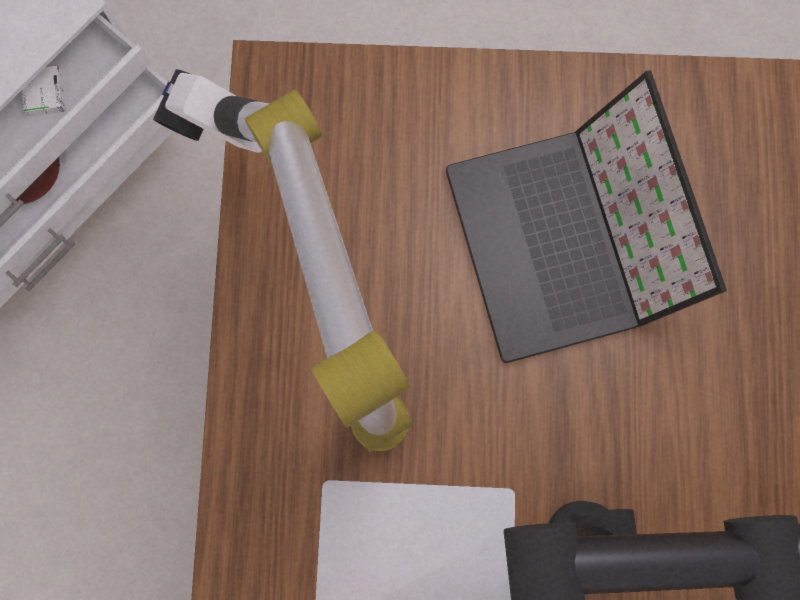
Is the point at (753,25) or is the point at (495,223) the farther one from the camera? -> The point at (753,25).
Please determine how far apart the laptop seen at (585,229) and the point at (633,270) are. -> Just about 0.10 m.
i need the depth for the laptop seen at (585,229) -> Close to 1.36 m.
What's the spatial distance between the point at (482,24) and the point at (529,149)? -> roughly 0.96 m
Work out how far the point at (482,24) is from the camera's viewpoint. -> Roughly 2.24 m.
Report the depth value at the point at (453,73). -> Around 1.42 m.
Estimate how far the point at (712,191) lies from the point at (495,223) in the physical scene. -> Just about 0.34 m.
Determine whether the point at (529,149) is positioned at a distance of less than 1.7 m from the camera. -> yes
